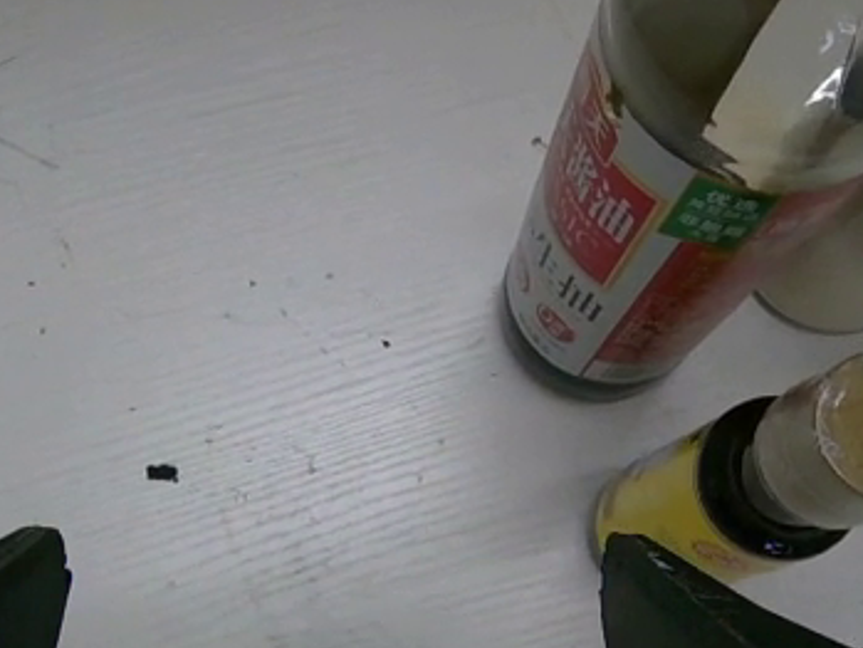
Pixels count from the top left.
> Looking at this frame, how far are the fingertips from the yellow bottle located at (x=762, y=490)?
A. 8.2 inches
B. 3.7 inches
B
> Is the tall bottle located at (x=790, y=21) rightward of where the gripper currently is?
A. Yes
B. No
A
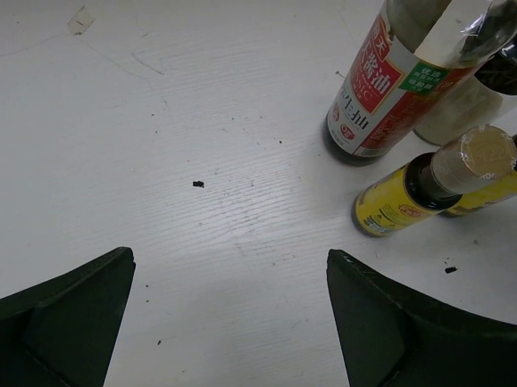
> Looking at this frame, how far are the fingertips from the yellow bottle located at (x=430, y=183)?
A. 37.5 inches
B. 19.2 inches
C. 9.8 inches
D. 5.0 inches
D
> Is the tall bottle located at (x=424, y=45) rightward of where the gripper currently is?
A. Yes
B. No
A
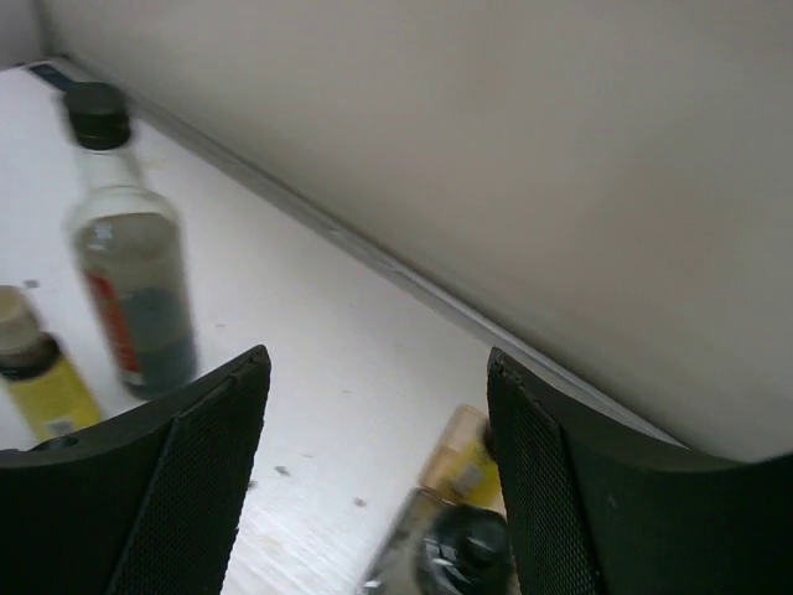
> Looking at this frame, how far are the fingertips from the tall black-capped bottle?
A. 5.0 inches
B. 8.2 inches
B
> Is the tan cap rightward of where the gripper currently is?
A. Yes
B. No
B
